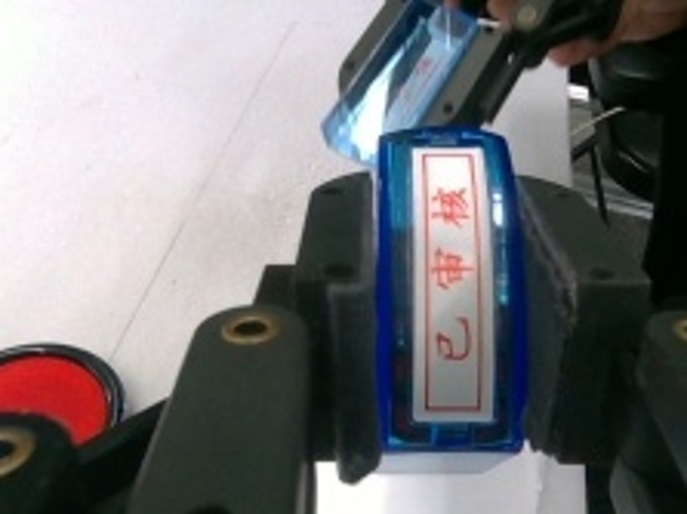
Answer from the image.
Q: Looking at this photo, what's the depth of the point at [429, 149]?
A: 4.4 inches
Q: Work out how far the point at [546, 250] is from the camera's viewpoint.
A: 3.7 inches
Q: Is it the case that the point at [306, 75] lies farther from the camera than the point at [220, 229]? Return a boolean.
A: true
Q: Tell me how far into the scene the point at [220, 78] sits, measured from the camera.
A: 16.8 inches
